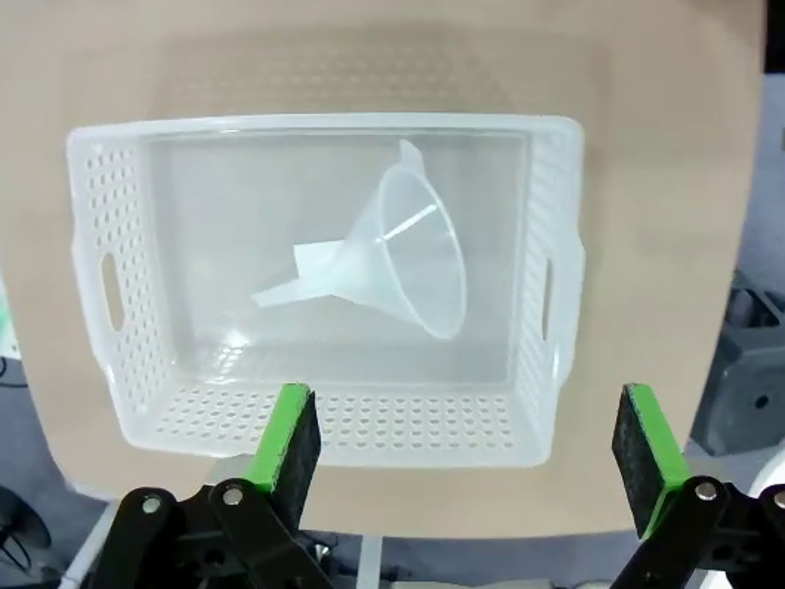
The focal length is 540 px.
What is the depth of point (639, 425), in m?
0.12
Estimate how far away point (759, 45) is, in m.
0.32
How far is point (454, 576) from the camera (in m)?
1.51
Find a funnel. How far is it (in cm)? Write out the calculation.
Position in the image: (396, 267)
Edge pixels: (346, 236), (446, 338)
Size in pixels = √((446 - 346)² + (338 - 236)²) = 143 px
Real size ≈ 9.9 cm
Depth = focal length × real size / size in pixels = 540 × 9.9 / 143 = 37.4 cm
